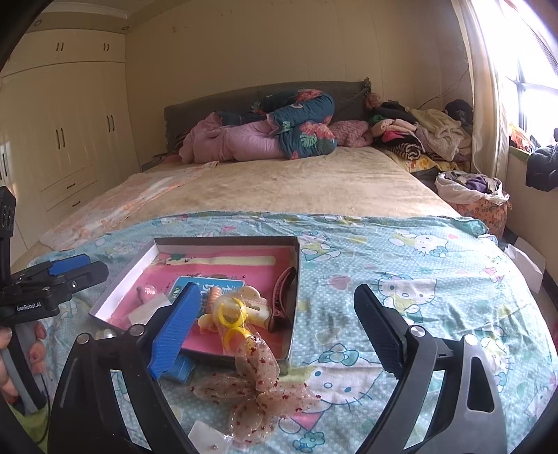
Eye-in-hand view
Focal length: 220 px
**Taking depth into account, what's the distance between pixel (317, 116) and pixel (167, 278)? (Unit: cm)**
Close to 123.8cm.

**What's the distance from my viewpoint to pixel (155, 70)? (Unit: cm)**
Around 181.0cm.

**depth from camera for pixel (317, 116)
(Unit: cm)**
I'd say 118.6cm.

